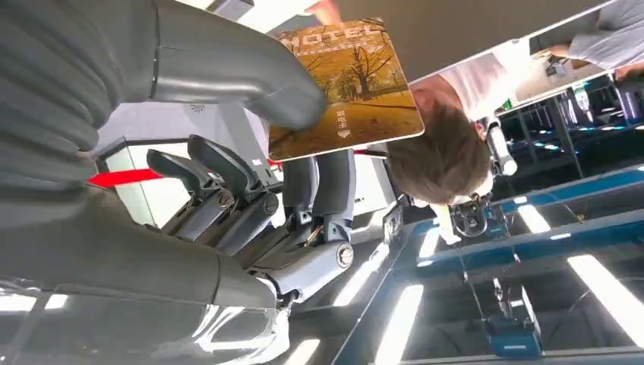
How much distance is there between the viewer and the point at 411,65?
28.1 cm

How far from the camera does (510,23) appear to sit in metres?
0.25

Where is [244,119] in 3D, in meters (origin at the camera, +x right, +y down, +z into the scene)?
(-0.368, -0.306, 1.545)

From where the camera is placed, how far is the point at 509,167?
6.156 feet

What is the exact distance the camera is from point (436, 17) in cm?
27.6

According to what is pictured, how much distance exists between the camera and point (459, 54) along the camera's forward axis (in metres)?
0.27

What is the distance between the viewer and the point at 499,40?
25.5 cm

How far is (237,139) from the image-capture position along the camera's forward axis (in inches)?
58.42

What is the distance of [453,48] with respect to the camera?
0.27 meters

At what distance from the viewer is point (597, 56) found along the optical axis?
1649 millimetres
